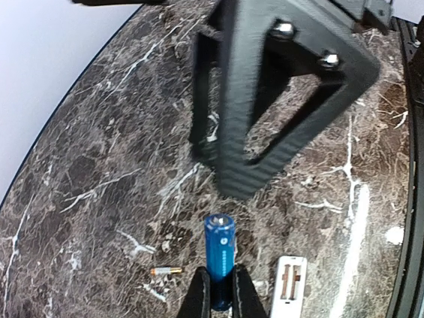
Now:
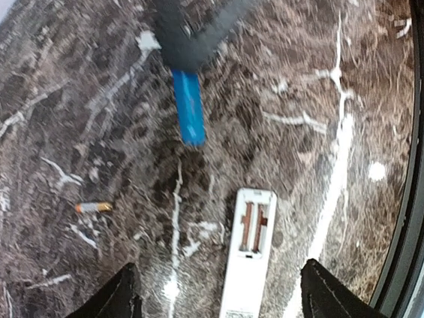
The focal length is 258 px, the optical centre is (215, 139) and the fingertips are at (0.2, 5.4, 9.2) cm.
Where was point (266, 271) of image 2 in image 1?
[300, 313]
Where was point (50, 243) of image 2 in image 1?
[122, 298]
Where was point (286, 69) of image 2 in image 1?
[311, 167]
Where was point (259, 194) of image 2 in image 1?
[294, 259]
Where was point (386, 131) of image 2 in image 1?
[386, 207]
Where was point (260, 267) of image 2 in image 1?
[296, 310]
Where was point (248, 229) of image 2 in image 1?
[286, 284]
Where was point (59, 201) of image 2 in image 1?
[133, 265]
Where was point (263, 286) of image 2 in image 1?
out of view
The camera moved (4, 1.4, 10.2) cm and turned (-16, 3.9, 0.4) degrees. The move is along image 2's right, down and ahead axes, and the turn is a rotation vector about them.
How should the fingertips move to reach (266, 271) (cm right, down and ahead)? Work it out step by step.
In image 1: (300, 313)
Lens distortion: too large to triangulate
Estimated depth ≈ 20.5 cm
Right of the camera ≈ 4.5 cm
Down from the camera ≈ 11.6 cm
From the fingertips = (right, down, depth) − fingertips = (4.5, 11.6, 20.5) − (0.2, 5.4, 9.2) = (4.3, 6.2, 11.3) cm
Would closing now pinch that exact spot? no
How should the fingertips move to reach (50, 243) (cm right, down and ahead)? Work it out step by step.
In image 1: (122, 298)
Lens distortion: too large to triangulate
Estimated depth ≈ 24.3 cm
Right of the camera ≈ -19.4 cm
Down from the camera ≈ 12.3 cm
From the fingertips = (right, down, depth) − fingertips = (-19.4, 12.3, 24.3) − (0.2, 5.4, 9.2) = (-19.6, 6.9, 15.1) cm
Would closing now pinch that exact spot? no
